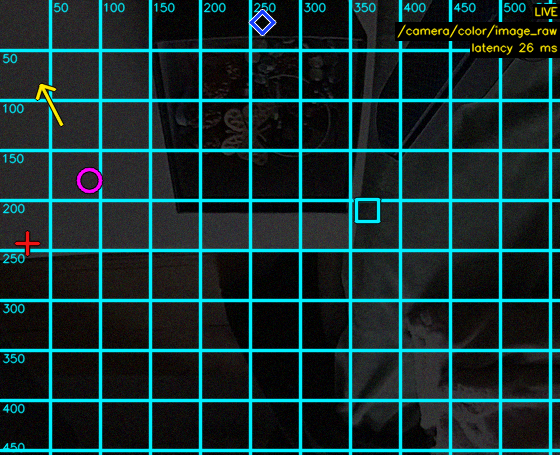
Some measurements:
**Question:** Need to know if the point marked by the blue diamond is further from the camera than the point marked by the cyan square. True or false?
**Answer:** False

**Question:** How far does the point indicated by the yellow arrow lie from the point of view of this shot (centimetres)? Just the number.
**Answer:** 29

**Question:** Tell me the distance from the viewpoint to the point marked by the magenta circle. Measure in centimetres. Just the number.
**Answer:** 35

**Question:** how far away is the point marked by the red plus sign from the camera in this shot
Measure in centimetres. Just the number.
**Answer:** 39

